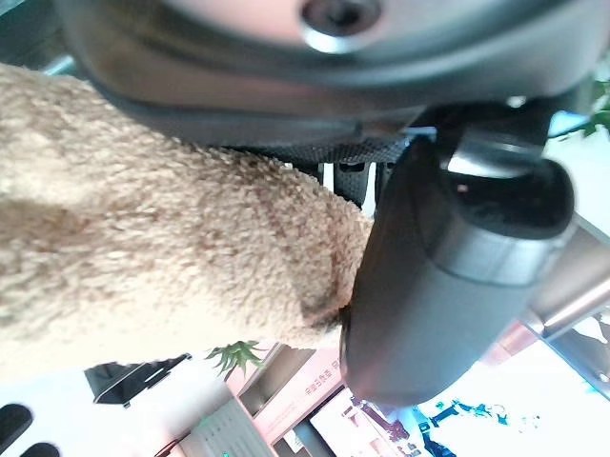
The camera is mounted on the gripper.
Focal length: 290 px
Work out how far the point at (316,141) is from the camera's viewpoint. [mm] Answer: ~66 mm
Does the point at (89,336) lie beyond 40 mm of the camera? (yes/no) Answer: Yes
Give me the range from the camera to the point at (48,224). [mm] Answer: ~61 mm
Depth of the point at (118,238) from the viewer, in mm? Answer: ~66 mm
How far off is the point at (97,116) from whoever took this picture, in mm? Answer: ~60 mm
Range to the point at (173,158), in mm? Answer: ~68 mm
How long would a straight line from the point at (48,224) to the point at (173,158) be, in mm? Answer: ~29 mm
